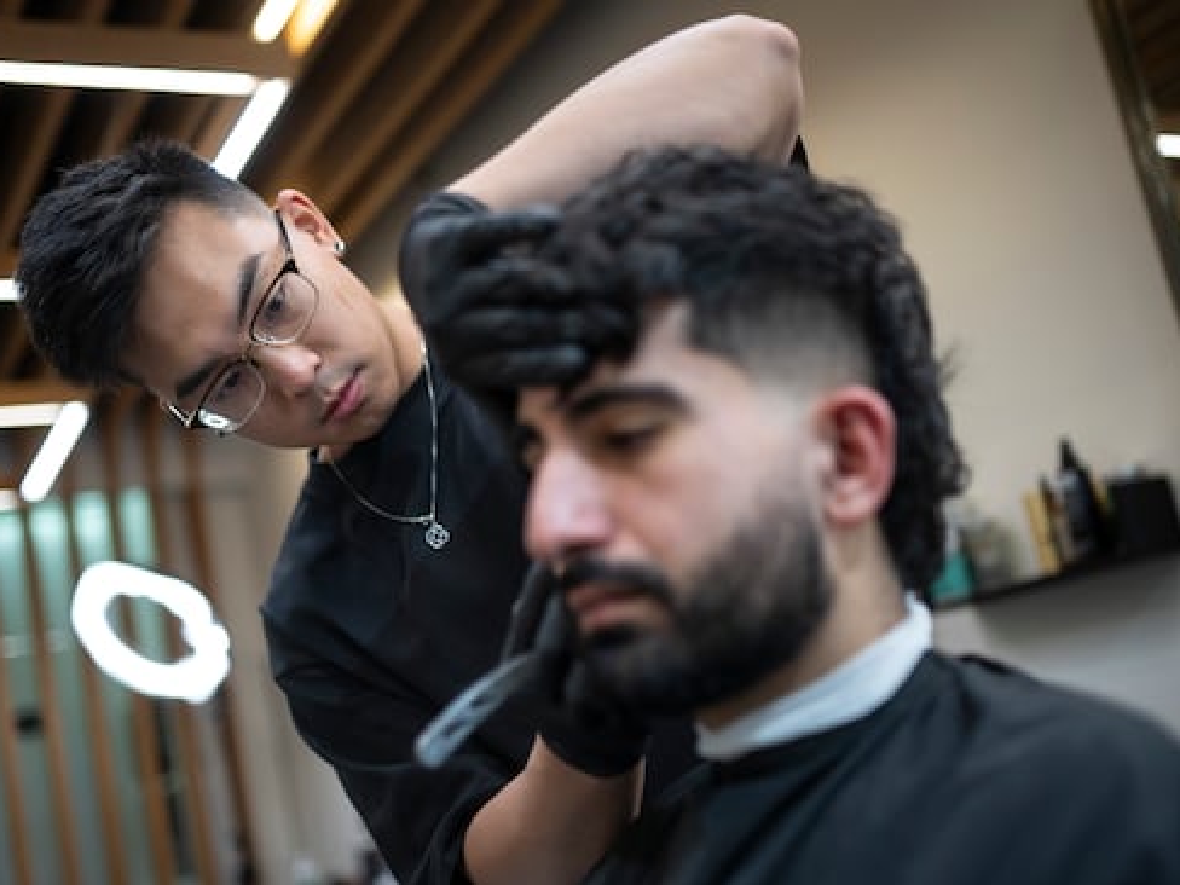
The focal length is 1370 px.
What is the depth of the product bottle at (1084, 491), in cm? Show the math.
Edges: (1064, 437), (1091, 560)
True size ≈ 30.1 cm
Size in the image = √((1091 − 1064)² + (560 − 437)²) = 126 px
Depth = focal length × true size ÷ size in the image = 1370 × 30.1 ÷ 126 = 327.3 cm
